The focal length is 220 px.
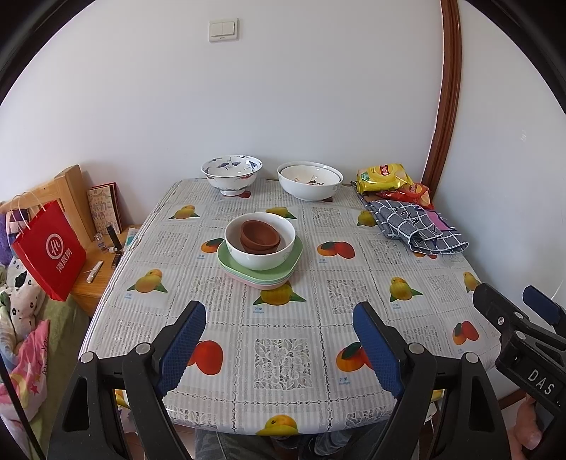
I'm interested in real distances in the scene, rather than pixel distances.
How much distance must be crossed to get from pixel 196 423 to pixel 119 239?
79.2 centimetres

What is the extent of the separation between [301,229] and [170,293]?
1.041 ft

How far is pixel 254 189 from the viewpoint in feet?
2.131

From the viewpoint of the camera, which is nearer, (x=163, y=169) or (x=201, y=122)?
(x=201, y=122)

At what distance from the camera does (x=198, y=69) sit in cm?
47.8

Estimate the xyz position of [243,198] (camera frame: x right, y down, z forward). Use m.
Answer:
(-0.101, -0.136, 0.604)

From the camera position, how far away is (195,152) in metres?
0.655

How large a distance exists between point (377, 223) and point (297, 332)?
0.382m

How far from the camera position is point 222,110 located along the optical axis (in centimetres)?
57.9

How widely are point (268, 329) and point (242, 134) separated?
1.953 ft

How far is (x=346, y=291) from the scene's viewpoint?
1.230ft

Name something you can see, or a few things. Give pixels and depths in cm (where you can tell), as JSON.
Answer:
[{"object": "red paper bag", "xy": [50, 248]}, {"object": "blue-patterned footed bowl", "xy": [232, 173]}, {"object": "folded checked cloth", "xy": [414, 226]}, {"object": "wooden cabinet", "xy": [96, 280], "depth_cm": 54.0}, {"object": "white bowl", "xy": [269, 260], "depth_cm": 34.2}]

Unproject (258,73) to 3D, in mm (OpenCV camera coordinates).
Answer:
(-64, -528, 510)

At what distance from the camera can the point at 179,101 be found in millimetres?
538

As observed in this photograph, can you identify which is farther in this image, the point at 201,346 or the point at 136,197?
the point at 136,197

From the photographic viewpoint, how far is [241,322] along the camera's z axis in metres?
0.319

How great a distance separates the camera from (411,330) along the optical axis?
0.310m

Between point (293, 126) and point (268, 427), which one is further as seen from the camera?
point (293, 126)
